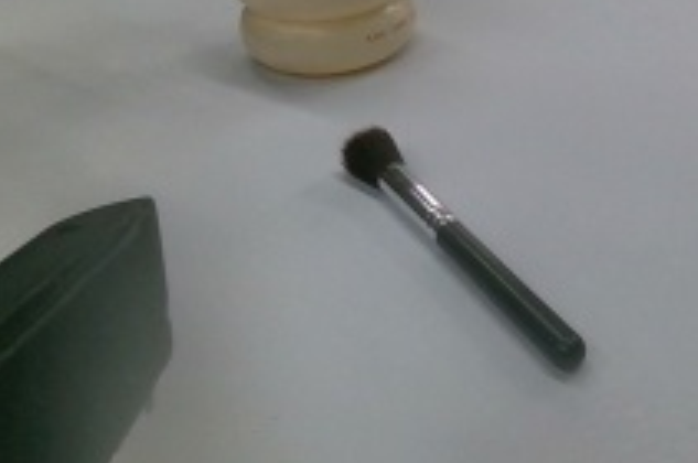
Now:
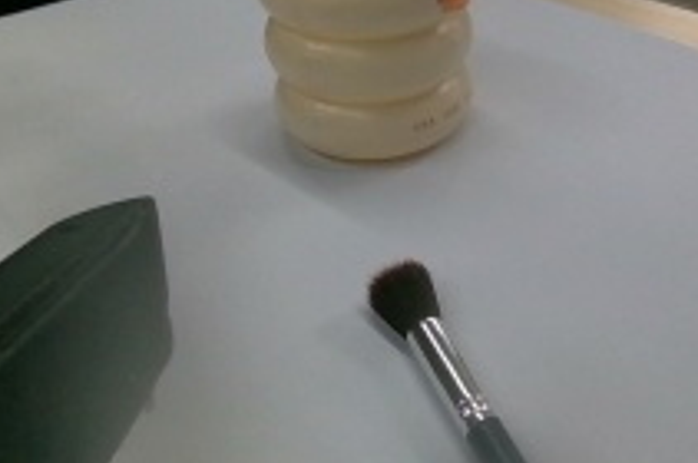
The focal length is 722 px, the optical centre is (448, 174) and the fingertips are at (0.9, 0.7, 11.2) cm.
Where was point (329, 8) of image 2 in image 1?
out of view
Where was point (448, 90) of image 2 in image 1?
[394, 11]
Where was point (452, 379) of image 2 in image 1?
[418, 202]
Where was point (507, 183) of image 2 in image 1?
[454, 80]
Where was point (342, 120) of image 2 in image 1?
[302, 39]
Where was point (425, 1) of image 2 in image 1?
out of view
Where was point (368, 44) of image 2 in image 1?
out of view
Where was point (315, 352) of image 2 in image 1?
[301, 207]
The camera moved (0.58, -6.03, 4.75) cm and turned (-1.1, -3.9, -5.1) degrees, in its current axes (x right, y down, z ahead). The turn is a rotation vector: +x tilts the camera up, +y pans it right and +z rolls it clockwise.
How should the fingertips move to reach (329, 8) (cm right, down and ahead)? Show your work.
In image 1: out of view, so can't triangulate
Depth by eye ≈ 30.2 cm
Right of the camera = (x − centre x) × depth ÷ focal length = (329 − 448) × 30.2 ÷ 722 = -5.0 cm
Down from the camera = (y − centre y) × depth ÷ focal length = (8 − 174) × 30.2 ÷ 722 = -6.9 cm
Offset = (right, down, depth) − fingertips = (-5.0, -6.9, 30.2) − (0.9, 0.7, 11.2) = (-5.9, -7.6, 19.0) cm
Is that point where the fingertips would close? no
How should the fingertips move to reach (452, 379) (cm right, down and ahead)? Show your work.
In image 1: (418, 202)
Lens distortion: small
Corrected for the turn = (418, 202) rotated by (1.1, 3.9, 5.1) degrees = (465, 188)
Disparity in y = 188 − 379 = -191 px
Pixels from centre = 188 − 174 = 14 px
Depth = (focal length × move down − pixels from centre × move ahead) ÷ disparity = (722 × (-6.03) − 14 × 4.75) ÷ (-191) = (-4353.66 − 66.5) ÷ (-191) = -4420.16 ÷ (-191) = 23.1 cm
Right of the camera = (x − centre x) × depth ÷ focal length = (452 − 448) × 23.1 ÷ 722 = 0.1 cm
Down from the camera = (y − centre y) × depth ÷ focal length = (379 − 174) × 23.1 ÷ 722 = 6.6 cm
Offset = (right, down, depth) − fingertips = (0.1, 6.6, 23.1) − (0.9, 0.7, 11.2) = (-0.8, 5.9, 11.9) cm
Is that point where the fingertips would close? no
